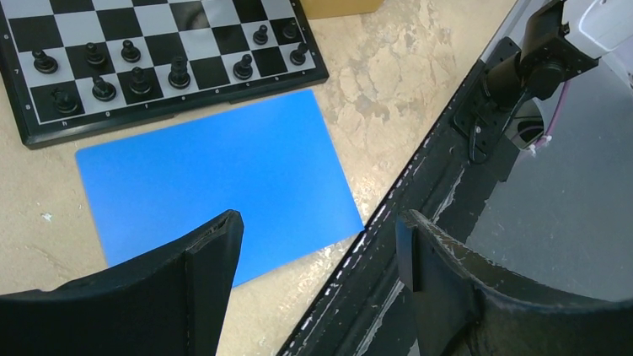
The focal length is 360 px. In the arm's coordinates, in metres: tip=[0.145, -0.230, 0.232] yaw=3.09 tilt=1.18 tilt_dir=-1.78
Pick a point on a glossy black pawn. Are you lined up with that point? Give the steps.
Glossy black pawn: at (45, 62)
Where the gripper would land if lowered straight down: (248, 250)
Offset right in the image ≈ -0.181 m
Offset up in the image ≈ 0.142 m
Image right, in the arm's axes = (cos(yaw), sin(yaw)) = (cos(3.09), sin(3.09)) = (-0.999, 0.052)
Image up, in the arm's axes = (-sin(yaw), cos(yaw)) = (-0.052, -0.999)
Move = offset right * image right + offset up * image up = -0.181 * (-0.999, 0.052) + 0.142 * (-0.052, -0.999) = (0.173, -0.151) m
Target = tip + move = (0.145, -0.230) + (0.173, -0.151) = (0.318, -0.381) m
Length of the move = sqrt(0.173^2 + (-0.151)^2) = 0.230 m
Lined up (within 0.02 m)? 0.230 >= 0.02, so no
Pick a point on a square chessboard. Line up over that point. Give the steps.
Square chessboard: at (139, 35)
Where the gripper would land if lowered straight down: (248, 250)
Offset right in the image ≈ -0.120 m
Offset up in the image ≈ 0.189 m
Image right, in the arm's axes = (cos(yaw), sin(yaw)) = (cos(3.09), sin(3.09)) = (-0.999, 0.052)
Image up, in the arm's axes = (-sin(yaw), cos(yaw)) = (-0.052, -0.999)
Move = offset right * image right + offset up * image up = -0.120 * (-0.999, 0.052) + 0.189 * (-0.052, -0.999) = (0.110, -0.195) m
Target = tip + move = (0.145, -0.230) + (0.110, -0.195) = (0.255, -0.425) m
Length of the move = sqrt(0.110^2 + (-0.195)^2) = 0.224 m
Lined up before moving (within 0.02 m)? 0.224 >= 0.02, so no
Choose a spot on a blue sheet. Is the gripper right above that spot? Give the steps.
Blue sheet: at (246, 159)
Where the gripper would land if lowered straight down: (248, 250)
Offset right in the image ≈ -0.010 m
Offset up in the image ≈ 0.086 m
Image right, in the arm's axes = (cos(yaw), sin(yaw)) = (cos(3.09), sin(3.09)) = (-0.999, 0.052)
Image up, in the arm's axes = (-sin(yaw), cos(yaw)) = (-0.052, -0.999)
Move = offset right * image right + offset up * image up = -0.010 * (-0.999, 0.052) + 0.086 * (-0.052, -0.999) = (0.006, -0.086) m
Target = tip + move = (0.145, -0.230) + (0.006, -0.086) = (0.151, -0.316) m
Length of the move = sqrt(0.006^2 + (-0.086)^2) = 0.086 m
Lined up (within 0.02 m)? 0.086 >= 0.02, so no
